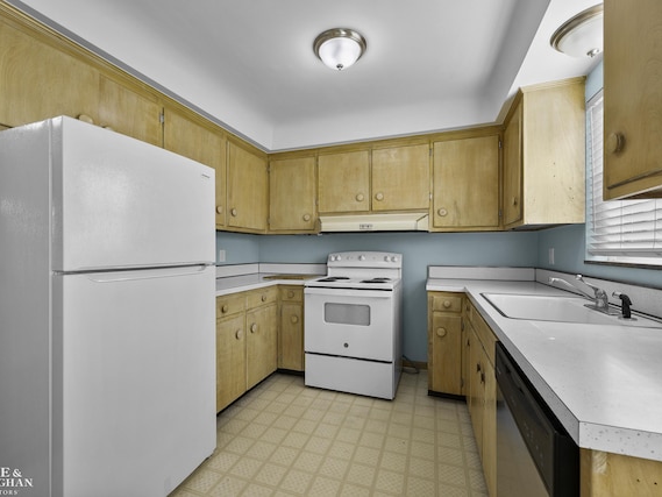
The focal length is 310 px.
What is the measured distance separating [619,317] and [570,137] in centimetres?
108

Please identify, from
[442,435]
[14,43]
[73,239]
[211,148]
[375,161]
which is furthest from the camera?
[375,161]

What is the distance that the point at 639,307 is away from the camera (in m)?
1.29

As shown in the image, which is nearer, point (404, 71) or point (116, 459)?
point (116, 459)

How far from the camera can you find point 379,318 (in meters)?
2.36

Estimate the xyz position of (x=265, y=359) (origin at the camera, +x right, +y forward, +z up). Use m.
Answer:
(-0.55, 2.62, -0.94)

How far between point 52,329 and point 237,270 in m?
2.07

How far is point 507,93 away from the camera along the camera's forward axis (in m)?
1.90

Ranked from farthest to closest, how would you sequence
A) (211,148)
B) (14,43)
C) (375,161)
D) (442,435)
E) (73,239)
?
(375,161), (211,148), (442,435), (14,43), (73,239)

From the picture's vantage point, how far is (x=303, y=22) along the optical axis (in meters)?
1.64

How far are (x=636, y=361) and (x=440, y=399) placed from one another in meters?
1.80

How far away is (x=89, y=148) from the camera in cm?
105

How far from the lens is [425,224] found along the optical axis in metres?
2.58

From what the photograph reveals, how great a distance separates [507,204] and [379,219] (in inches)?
38.1

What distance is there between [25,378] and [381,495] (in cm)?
152

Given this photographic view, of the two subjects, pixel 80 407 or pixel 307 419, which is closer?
pixel 80 407

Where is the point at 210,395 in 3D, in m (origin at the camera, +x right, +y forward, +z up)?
(-0.64, 1.64, -0.78)

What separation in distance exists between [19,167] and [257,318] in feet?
5.68

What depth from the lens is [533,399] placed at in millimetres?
718

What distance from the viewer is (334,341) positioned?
2.49 metres

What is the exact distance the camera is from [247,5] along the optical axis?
4.98 ft

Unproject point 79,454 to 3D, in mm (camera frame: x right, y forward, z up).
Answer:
(-831, 1026, -681)

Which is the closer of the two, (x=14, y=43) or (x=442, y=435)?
(x=14, y=43)
